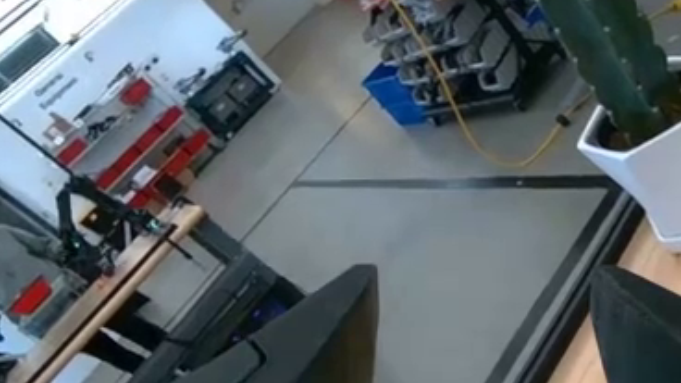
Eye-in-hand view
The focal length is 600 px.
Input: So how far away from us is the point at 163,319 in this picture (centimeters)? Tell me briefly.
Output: In camera coordinates, the point at 163,319 has a depth of 309.3 centimeters.
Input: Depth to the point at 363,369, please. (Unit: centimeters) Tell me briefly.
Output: Along the camera's viewing axis, the point at 363,369 is 9.5 centimeters out.
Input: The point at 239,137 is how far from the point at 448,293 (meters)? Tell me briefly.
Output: Going straight from the point at 448,293 to the point at 239,137 covers 3.449 meters.
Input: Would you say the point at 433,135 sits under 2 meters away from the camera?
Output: no
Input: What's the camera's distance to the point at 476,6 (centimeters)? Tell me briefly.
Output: The point at 476,6 is at a depth of 297.7 centimeters.
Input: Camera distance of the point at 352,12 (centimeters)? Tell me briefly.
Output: The z-distance from the camera to the point at 352,12 is 565.2 centimeters.
